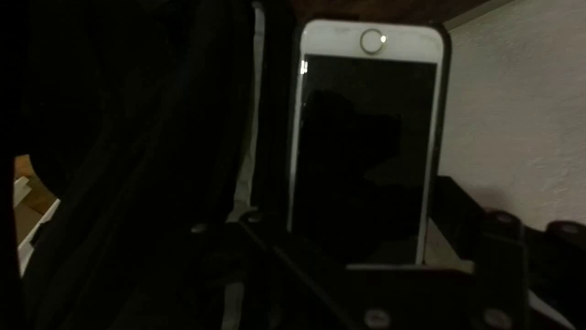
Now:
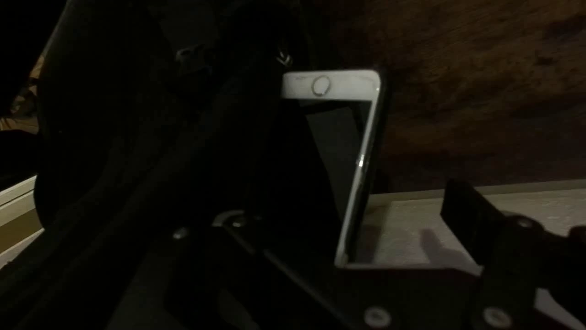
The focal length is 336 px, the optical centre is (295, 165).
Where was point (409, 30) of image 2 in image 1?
out of view
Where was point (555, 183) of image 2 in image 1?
[457, 18]
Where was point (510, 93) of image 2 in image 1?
out of view
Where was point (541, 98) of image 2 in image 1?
out of view
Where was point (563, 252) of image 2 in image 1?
on the gripper
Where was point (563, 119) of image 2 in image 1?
out of view
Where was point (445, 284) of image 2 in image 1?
on the gripper
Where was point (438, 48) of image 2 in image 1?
out of view
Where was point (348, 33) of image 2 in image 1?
out of view
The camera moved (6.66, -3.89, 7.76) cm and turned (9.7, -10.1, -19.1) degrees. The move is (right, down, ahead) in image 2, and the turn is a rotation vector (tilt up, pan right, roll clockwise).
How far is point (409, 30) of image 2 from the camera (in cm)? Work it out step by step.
In image 1: out of view, so can't triangulate
Depth by eye ≈ 25.8 cm
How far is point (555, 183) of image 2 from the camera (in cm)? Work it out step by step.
In image 1: (457, 18)
Lens distortion: small
Corrected for the turn = (457, 18) rotated by (-9.7, 10.1, 19.1) degrees = (561, 142)
Parallax in y = 142 - 183 = -41 px
Pixels from centre = 142 - 165 = -23 px
Depth = (focal length * move down - pixels from centre * move ahead) / parallax = (336 * (-3.89) - (-23) * 7.76) / (-41) = (-1307.04 - (-178.48)) / (-41) = -1128.56 / (-41) = 27.5 cm
